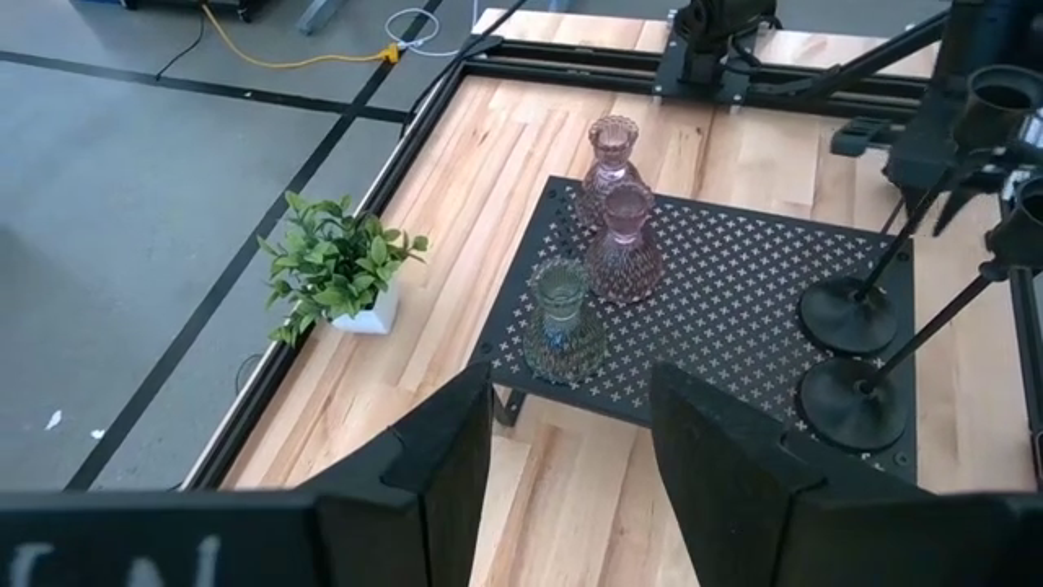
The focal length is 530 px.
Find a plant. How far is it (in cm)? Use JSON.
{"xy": [338, 255], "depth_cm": 50.4}
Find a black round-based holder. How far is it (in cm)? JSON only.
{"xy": [853, 405], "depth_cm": 35.9}
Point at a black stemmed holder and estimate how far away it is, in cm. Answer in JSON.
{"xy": [844, 312], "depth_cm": 40.4}
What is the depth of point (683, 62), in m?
0.759
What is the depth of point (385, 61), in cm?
236.1
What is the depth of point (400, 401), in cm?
56.3
